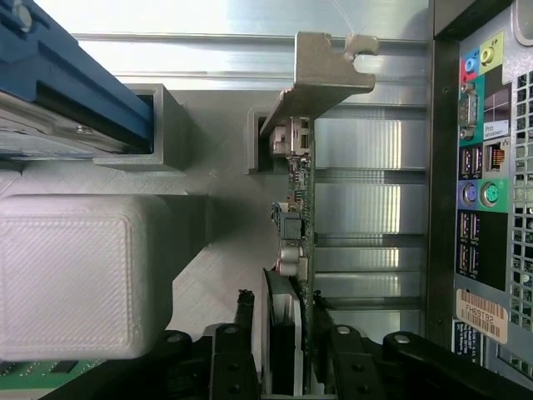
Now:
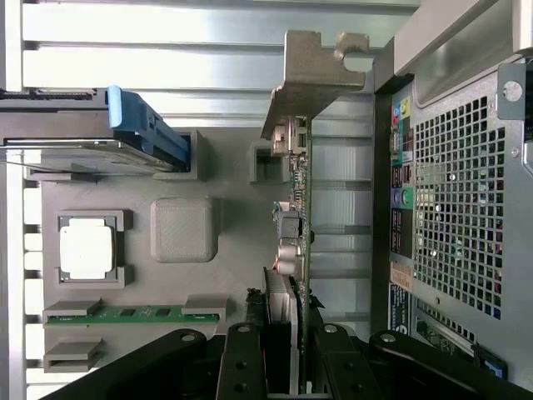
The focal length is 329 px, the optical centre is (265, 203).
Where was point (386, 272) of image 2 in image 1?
[449, 303]
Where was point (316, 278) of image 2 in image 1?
[343, 310]
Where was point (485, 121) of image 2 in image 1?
out of view
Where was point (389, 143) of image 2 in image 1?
[457, 113]
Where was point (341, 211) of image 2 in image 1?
[376, 213]
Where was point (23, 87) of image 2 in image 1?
out of view
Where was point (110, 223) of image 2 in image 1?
hidden
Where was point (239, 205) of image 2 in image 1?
[232, 205]
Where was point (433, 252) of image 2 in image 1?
out of view
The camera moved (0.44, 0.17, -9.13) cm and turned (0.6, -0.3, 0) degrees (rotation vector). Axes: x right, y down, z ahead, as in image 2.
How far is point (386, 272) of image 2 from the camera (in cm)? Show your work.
Match in image 1: (449, 303)
Lens distortion: small
Without the rotation = (449, 303) rotated by (-0.6, 0.3, 0) degrees = (452, 307)
Shift in x = 452 - 386 = 66 px
Pixels from centre = 452 - 265 = 187 px
Depth = (focal length * move right - pixels from centre * move ahead) / shift = (329 * 0.44 - 187 * (-9.13)) / 66 = (144.76 - (-1707.31)) / 66 = 1852.07 / 66 = 28.1 cm
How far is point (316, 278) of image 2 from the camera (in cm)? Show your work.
Match in image 1: (343, 310)
Lens distortion: small
Without the rotation = (343, 310) rotated by (-0.6, 0.3, 0) degrees = (345, 314)
Shift in y = 314 - 278 = 36 px
Pixels from centre = 314 - 203 = 111 px
Depth = (focal length * move down - pixels from centre * move ahead) / shift = (329 * 0.17 - 111 * (-9.13)) / 36 = (55.93 - (-1013.43)) / 36 = 1069.36 / 36 = 29.7 cm
